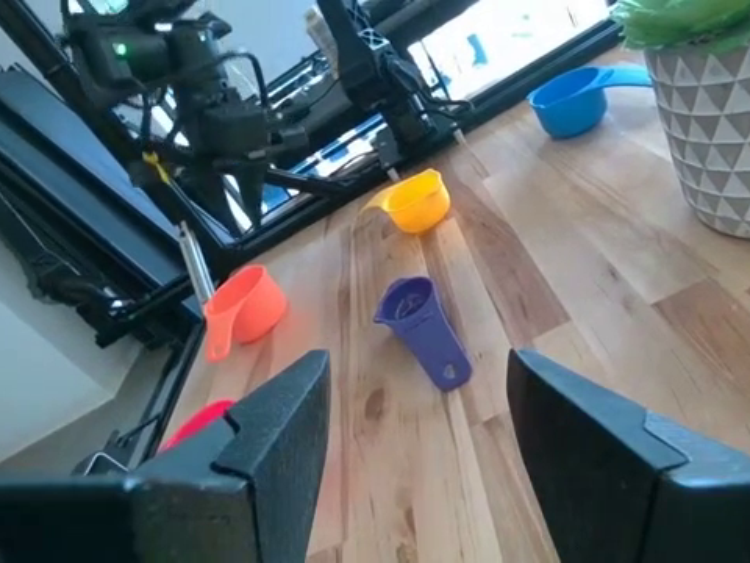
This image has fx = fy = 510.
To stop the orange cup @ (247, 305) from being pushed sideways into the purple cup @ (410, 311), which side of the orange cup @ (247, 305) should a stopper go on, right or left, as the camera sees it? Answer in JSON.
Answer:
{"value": "right"}
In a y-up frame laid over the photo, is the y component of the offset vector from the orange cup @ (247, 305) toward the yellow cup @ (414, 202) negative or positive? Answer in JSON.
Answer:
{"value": "positive"}
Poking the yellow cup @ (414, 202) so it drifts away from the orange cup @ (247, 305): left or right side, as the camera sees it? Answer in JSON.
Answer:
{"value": "left"}
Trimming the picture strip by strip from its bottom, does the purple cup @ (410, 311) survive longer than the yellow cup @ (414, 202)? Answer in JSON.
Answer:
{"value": "no"}
